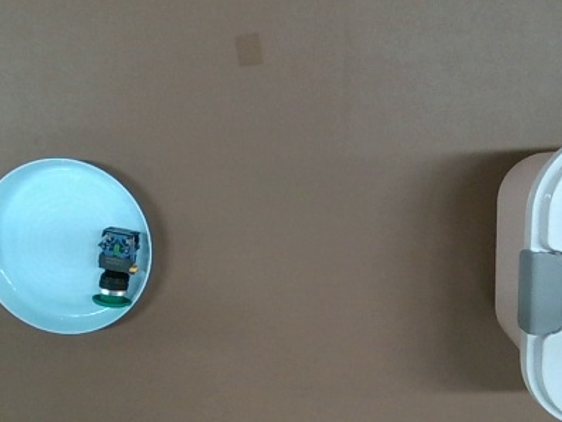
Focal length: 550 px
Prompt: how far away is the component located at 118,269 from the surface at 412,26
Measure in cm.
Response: Just about 37.3 centimeters.

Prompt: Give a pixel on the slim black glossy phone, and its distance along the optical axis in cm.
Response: The camera can't see the slim black glossy phone from here.

